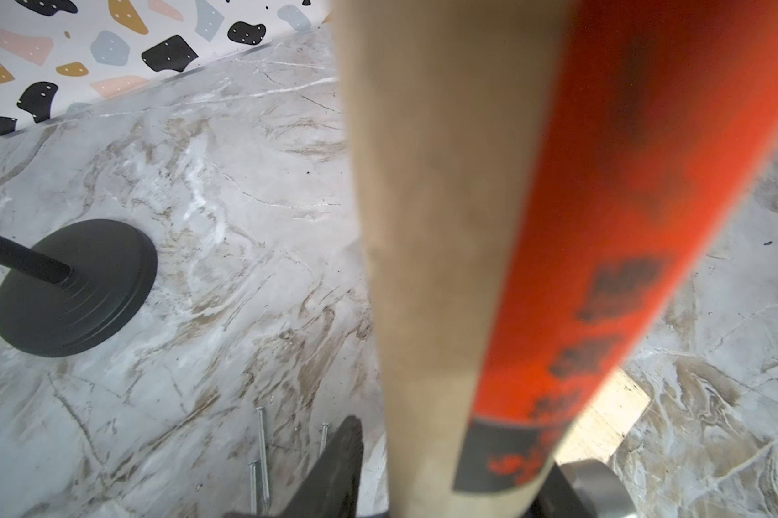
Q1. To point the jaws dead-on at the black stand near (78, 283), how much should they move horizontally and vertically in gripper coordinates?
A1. 27.8 cm to the left, 4.3 cm down

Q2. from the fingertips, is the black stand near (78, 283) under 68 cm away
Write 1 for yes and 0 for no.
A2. 1

